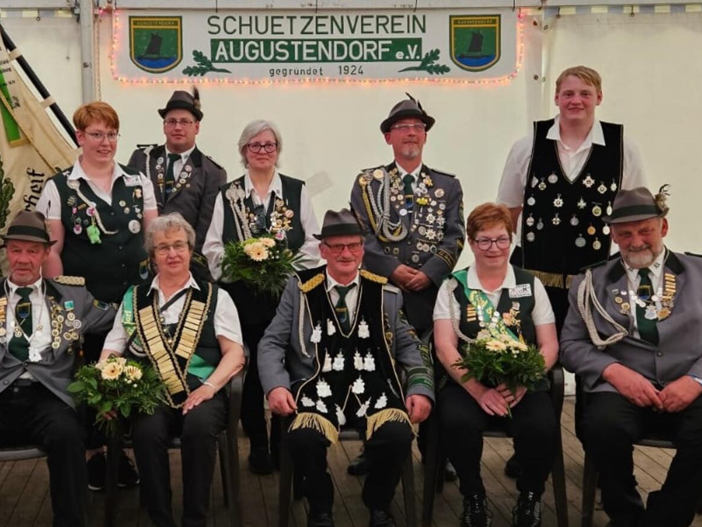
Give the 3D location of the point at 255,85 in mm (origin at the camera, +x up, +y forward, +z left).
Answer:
(1071, 5018, 580)

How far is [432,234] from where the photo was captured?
3.89 metres

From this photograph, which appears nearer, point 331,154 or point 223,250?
point 223,250

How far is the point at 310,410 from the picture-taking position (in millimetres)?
3349

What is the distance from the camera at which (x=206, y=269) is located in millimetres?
3832

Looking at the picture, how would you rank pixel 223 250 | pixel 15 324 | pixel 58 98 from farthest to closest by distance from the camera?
pixel 58 98, pixel 223 250, pixel 15 324

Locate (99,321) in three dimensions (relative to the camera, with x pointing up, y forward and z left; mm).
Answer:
(-236, 3330, 1027)

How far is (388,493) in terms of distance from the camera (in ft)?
11.2

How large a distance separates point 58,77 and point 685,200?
12.9 feet

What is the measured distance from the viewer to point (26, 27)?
4.75 metres

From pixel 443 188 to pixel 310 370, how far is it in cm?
110

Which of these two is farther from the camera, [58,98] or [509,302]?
[58,98]

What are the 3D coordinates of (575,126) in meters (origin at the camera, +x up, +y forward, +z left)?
(0.63, 3.95, -1.02)

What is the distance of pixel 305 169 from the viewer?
5.15 meters

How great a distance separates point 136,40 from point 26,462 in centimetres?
249

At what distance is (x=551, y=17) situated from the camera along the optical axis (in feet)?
17.2

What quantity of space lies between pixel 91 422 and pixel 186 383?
444 mm

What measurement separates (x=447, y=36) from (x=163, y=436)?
318cm

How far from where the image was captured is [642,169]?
399 cm

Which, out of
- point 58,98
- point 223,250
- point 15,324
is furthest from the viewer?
point 58,98

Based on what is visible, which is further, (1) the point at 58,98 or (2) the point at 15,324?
(1) the point at 58,98

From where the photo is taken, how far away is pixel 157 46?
16.1 feet

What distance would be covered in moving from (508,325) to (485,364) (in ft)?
0.92
